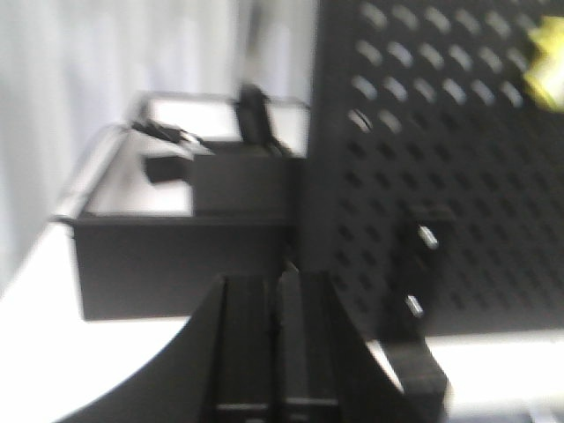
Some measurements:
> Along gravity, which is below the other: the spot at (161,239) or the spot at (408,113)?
spot at (161,239)
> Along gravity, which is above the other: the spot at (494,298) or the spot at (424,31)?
spot at (424,31)
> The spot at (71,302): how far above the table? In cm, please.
0.0
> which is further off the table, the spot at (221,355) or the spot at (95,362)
spot at (221,355)
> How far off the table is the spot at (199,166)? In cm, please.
9.7
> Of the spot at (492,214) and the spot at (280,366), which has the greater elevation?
spot at (280,366)
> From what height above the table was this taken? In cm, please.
21.0
